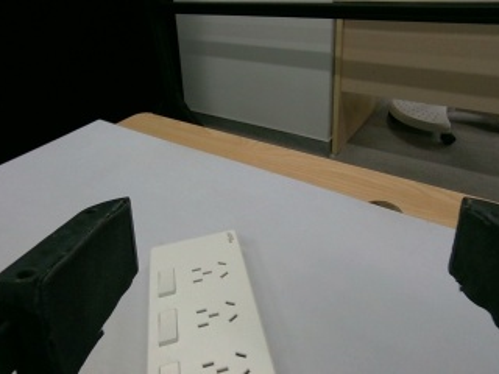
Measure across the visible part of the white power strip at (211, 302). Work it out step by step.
True size ≈ 8.6 cm
Edges: (150, 302), (254, 302)
Size in pixels = 254 − 150 = 104 px
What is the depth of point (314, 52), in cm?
144.5
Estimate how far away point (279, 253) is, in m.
0.342
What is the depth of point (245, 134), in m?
1.861
